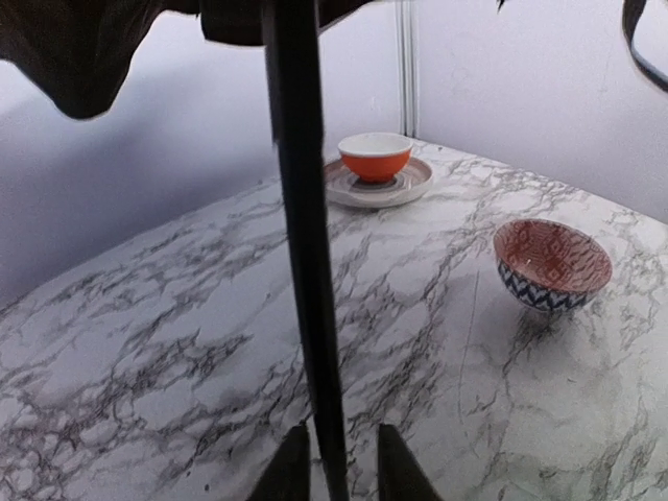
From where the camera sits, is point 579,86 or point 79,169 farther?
point 579,86

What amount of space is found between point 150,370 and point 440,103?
2.528 feet

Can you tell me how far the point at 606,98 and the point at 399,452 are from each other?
668mm

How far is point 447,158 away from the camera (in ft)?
2.118

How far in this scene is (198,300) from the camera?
355 mm

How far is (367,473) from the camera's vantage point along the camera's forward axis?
0.644 ft

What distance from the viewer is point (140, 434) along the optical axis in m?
0.222

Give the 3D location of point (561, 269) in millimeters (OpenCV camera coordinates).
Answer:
(226, 13, 313)

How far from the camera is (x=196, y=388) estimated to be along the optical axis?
0.854 ft

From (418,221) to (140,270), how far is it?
0.372 metres

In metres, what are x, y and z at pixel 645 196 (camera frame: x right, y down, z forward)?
(0.545, -0.109, 0.459)

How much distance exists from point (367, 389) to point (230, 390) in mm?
109

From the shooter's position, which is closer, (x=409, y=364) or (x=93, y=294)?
(x=409, y=364)

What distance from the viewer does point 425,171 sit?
0.539 metres

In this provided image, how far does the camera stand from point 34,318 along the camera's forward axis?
1.118ft

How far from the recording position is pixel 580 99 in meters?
0.488

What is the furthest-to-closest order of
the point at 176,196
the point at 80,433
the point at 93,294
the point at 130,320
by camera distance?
1. the point at 176,196
2. the point at 93,294
3. the point at 130,320
4. the point at 80,433

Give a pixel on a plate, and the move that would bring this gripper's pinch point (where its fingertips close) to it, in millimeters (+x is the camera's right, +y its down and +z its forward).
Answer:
(412,187), offset (107, -158, 421)
